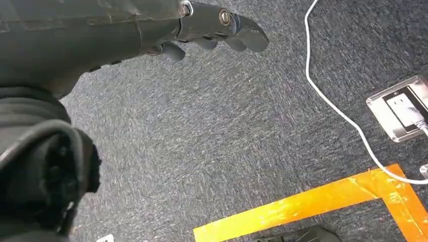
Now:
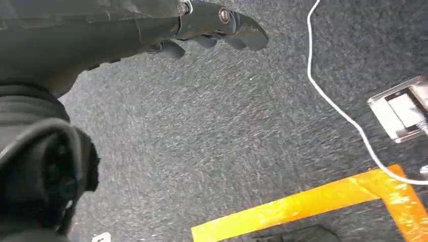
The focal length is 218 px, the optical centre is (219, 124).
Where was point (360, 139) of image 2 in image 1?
[359, 139]
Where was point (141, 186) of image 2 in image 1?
[143, 188]
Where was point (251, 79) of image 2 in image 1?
[249, 80]
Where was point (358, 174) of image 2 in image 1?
[357, 174]
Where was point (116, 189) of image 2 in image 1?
[118, 192]
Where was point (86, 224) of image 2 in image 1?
[89, 227]
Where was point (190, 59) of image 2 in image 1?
[189, 62]
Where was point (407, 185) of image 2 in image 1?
[406, 184]
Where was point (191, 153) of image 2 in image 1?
[191, 154]
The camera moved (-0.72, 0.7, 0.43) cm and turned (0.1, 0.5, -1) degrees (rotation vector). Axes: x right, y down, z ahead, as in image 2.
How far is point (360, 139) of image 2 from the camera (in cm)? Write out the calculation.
Match in image 1: (359, 139)
Lens distortion: small
Corrected for the turn = (359, 139) rotated by (-0.1, -0.5, 1) degrees = (356, 142)
Disparity in x = 356 - 360 = -4 px, too small to triangulate
Depth by eye ≈ 53.4 cm
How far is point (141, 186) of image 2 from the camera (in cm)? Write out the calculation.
Match in image 1: (143, 188)
Lens distortion: small
Corrected for the turn = (143, 188) rotated by (-0.1, -0.5, 1) degrees = (140, 187)
Disparity in x = 140 - 141 = -1 px, too small to triangulate
Depth by eye ≈ 94.6 cm
